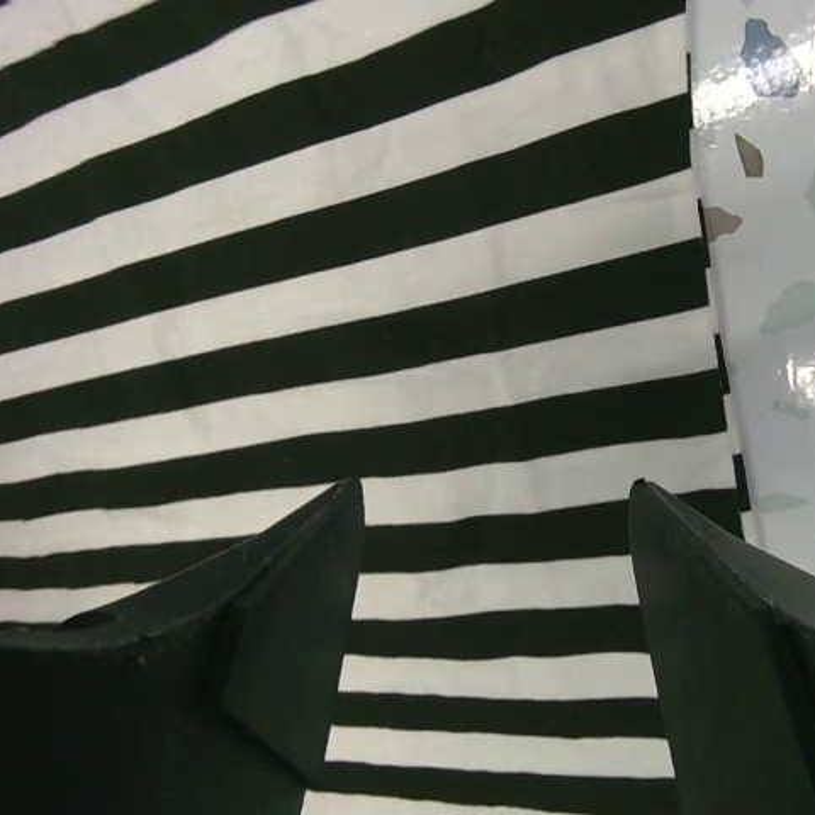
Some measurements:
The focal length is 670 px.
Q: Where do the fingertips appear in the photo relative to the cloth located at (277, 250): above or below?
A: below
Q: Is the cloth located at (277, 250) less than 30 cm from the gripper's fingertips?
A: yep
